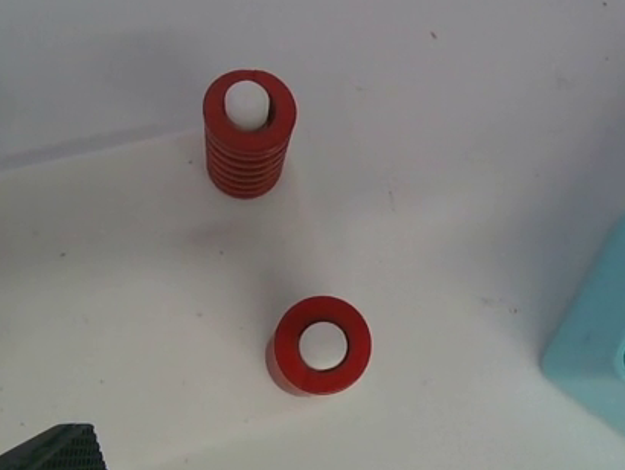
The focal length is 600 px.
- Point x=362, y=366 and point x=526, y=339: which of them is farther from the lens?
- Point x=526, y=339.
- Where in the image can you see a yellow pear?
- No yellow pear in view.
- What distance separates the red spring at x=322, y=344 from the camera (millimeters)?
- 173 millimetres.
